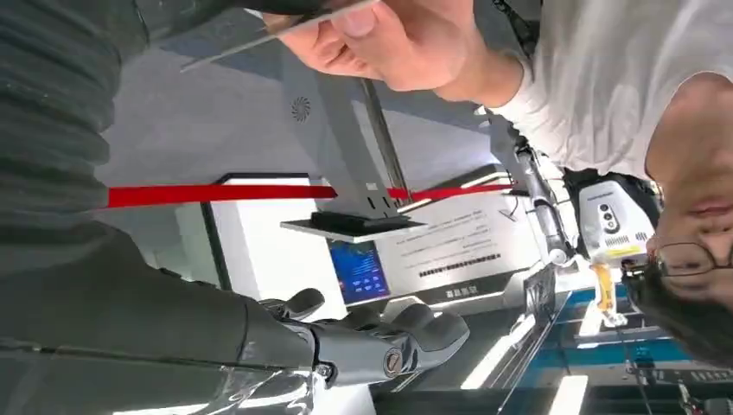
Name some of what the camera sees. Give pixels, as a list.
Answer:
- flat card (325, 17)

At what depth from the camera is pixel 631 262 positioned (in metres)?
1.685

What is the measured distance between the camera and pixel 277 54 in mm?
1957

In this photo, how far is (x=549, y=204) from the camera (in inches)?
76.91

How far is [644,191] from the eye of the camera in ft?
5.515

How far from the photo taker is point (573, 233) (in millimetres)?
1930

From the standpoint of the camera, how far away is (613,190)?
1.646 metres

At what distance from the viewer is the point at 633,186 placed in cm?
166.4
